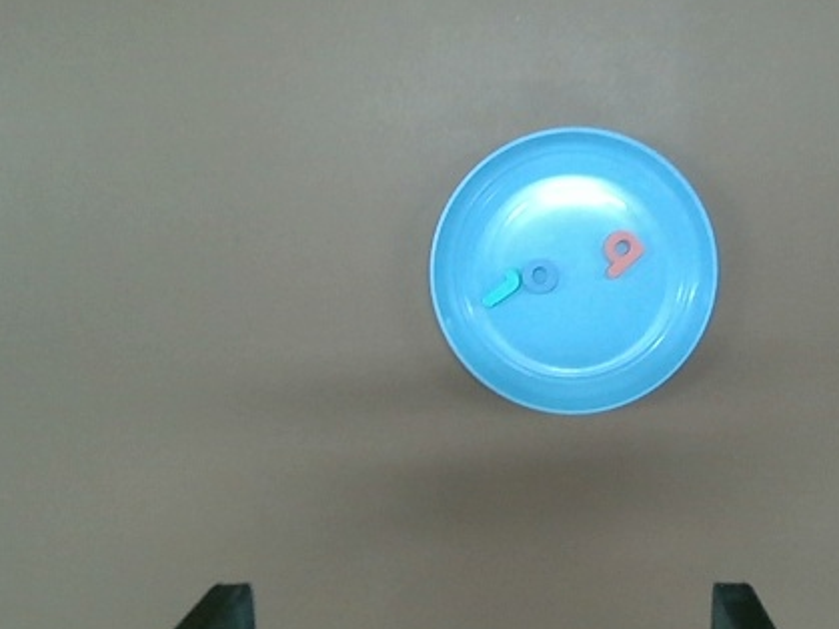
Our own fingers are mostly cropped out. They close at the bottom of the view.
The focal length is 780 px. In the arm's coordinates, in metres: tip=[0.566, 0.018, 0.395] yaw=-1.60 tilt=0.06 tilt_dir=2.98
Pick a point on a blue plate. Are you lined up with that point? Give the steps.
Blue plate: at (569, 363)
Spot straight below the gripper: (525, 312)
Offset right in the image ≈ 0.031 m
Offset up in the image ≈ -0.037 m
Image right, in the arm's axes = (cos(yaw), sin(yaw)) = (cos(-1.60), sin(-1.60)) = (-0.029, -1.000)
Image up, in the arm's axes = (-sin(yaw), cos(yaw)) = (1.000, -0.029)
Move = offset right * image right + offset up * image up = 0.031 * (-0.029, -1.000) + (-0.037) * (1.000, -0.029) = (-0.038, -0.030) m
New position = tip + move = (0.566, 0.018) + (-0.038, -0.030) = (0.528, -0.012) m
Length of the move = sqrt((-0.038)^2 + (-0.030)^2) = 0.048 m
Lined up (within 0.02 m)? 0.048 >= 0.02, so no
